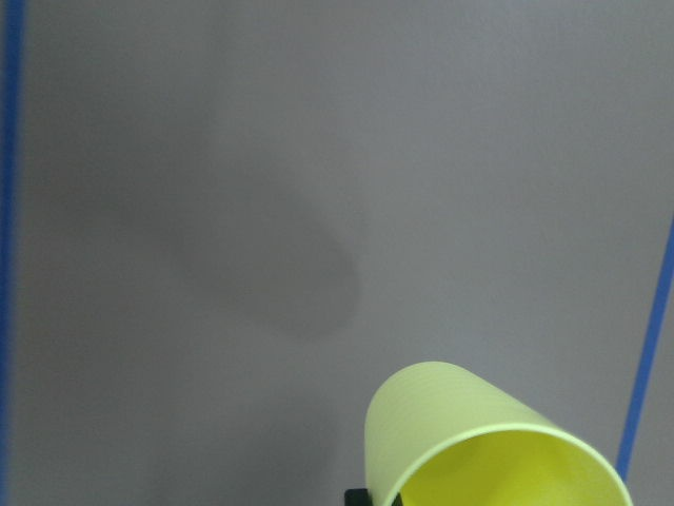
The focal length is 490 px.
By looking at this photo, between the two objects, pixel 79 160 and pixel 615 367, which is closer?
pixel 79 160

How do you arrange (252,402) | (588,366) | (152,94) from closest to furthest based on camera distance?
(152,94) < (252,402) < (588,366)

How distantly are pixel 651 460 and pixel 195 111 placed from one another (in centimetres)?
34.9

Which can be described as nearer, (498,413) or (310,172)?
(498,413)

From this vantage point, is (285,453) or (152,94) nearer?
(152,94)

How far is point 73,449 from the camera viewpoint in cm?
27.1

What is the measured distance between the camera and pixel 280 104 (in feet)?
0.848

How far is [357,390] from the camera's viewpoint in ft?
0.937

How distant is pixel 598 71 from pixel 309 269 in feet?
0.647

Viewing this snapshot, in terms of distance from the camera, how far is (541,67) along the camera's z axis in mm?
271

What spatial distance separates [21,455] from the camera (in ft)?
0.878

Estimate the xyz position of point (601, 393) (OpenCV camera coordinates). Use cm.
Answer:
(16.5, 8.6, 30.5)

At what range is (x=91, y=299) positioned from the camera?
0.858ft

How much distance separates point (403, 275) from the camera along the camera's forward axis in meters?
0.279

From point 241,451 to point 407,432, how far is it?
0.158m

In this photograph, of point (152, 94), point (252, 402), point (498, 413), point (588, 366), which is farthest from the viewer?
point (588, 366)

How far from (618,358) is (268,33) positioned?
280mm

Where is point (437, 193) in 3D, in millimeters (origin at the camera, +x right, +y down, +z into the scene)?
(56, -35, 275)

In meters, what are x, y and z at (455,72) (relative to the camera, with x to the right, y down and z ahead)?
(0.064, -0.100, 0.266)

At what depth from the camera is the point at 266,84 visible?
0.840ft

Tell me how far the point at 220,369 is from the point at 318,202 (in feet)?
0.354

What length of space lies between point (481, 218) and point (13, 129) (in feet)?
0.826

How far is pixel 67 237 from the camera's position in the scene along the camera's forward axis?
256 millimetres
